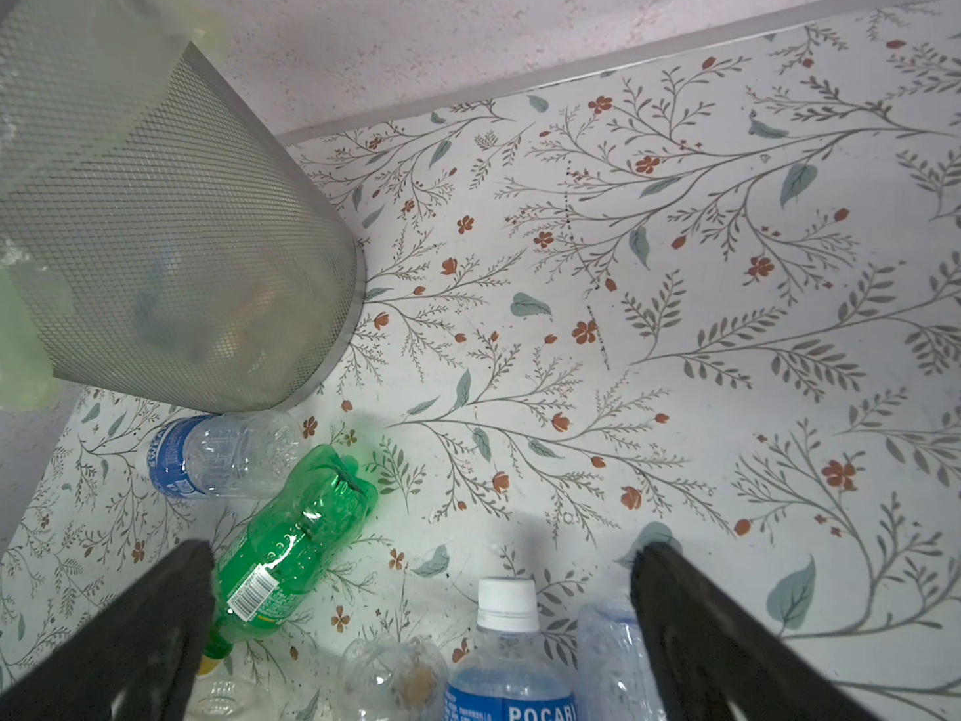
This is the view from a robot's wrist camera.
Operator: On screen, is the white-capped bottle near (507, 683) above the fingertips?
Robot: no
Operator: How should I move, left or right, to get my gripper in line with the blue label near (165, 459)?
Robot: left
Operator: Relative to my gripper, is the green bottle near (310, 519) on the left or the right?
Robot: left
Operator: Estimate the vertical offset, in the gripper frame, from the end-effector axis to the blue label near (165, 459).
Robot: down 0.167 m
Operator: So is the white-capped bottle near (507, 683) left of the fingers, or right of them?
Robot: right
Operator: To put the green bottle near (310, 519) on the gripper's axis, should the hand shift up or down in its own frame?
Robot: down
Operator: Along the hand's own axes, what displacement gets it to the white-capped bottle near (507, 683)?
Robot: right 0.037 m, down 0.142 m, forward 0.049 m
